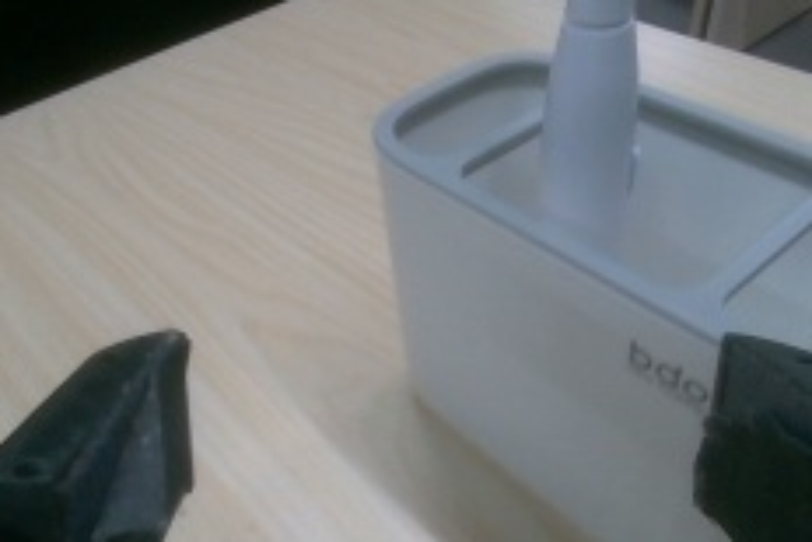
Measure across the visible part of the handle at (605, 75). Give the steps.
Real size ≈ 2.0 cm
Edges: (552, 72), (636, 78)
Size in pixels = √((636 − 552)² + (78 − 72)²) = 84 px
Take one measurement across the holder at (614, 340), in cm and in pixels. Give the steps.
Real size ≈ 12.5 cm
Edges: (498, 459), (739, 120)
Size in pixels = √((739 − 498)² + (459 − 120)²) = 416 px
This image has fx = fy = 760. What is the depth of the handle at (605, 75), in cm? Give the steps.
Depth = focal length × real size / size in pixels = 760 × 2.0 / 84 = 18.1 cm
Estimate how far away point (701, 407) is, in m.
0.17
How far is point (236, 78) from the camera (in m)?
0.49
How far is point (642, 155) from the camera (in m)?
0.23
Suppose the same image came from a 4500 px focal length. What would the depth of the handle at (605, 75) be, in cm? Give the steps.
Depth = focal length × real size / size in pixels = 4500 × 2.0 / 84 = 107.1 cm
